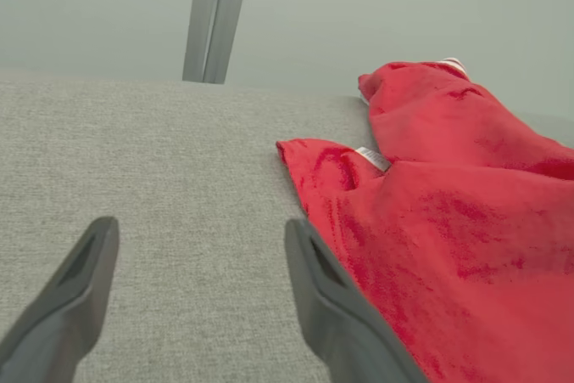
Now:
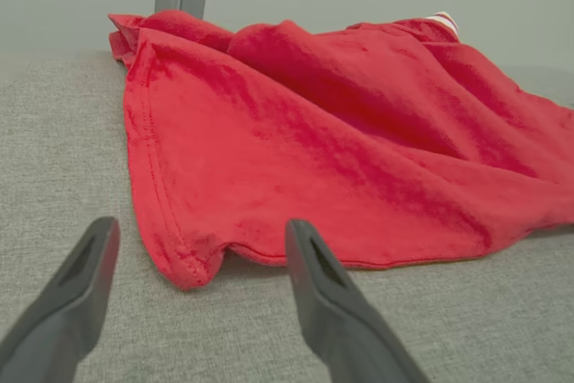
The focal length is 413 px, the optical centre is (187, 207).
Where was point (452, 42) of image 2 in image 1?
[464, 85]
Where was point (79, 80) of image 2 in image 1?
[129, 99]
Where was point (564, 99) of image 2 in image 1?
[568, 142]
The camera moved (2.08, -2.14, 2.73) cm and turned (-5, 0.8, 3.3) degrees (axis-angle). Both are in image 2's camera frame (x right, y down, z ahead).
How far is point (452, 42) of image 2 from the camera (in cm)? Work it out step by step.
Same point in image 1: (464, 85)
Lens distortion: small
Corrected for the turn = (464, 85) rotated by (5, -0.8, -3.3) degrees = (456, 30)
Parallax in y = 30 − 42 = -12 px
Pixels from centre = 30 − 207 = -177 px
Depth = (focal length × move down − pixels from centre × move ahead) / parallax = (413 × (-2.14) − (-177) × 2.73) / (-12) = (-883.82 − (-483.21)) / (-12) = -400.61 / (-12) = 33.4 cm
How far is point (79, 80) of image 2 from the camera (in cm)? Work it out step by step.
Same point in image 1: (129, 99)
Lens distortion: small
Corrected for the turn = (129, 99) rotated by (5, -0.8, -3.3) degrees = (114, 63)
Parallax in x = 114 − 79 = 35 px
Pixels from centre = 114 − 187 = -73 px
Depth = (focal length × move right − pixels from centre × move ahead) / parallax = (413 × 2.08 − (-73) × 2.73) / 35 = (859.04 − (-199.29)) / 35 = 1058.33 / 35 = 30.2 cm
